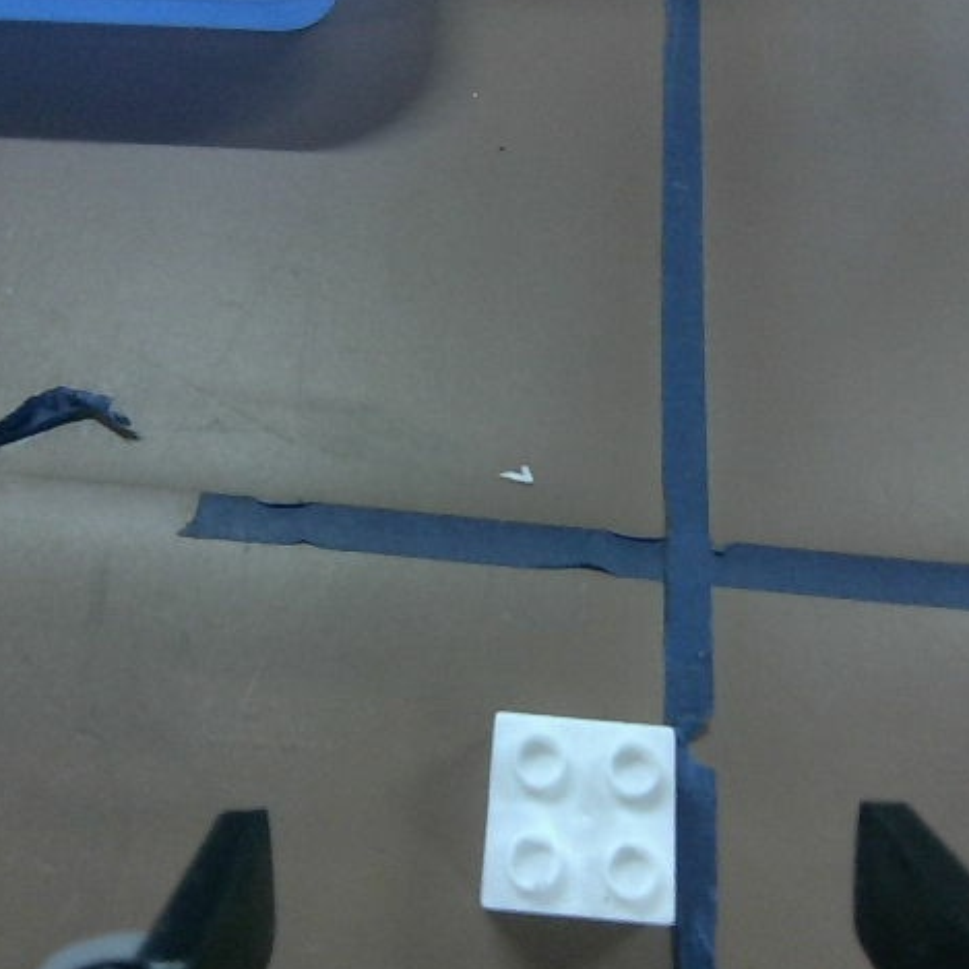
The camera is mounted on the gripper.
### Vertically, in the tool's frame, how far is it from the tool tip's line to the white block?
0.4cm up

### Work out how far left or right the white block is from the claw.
0.4cm right

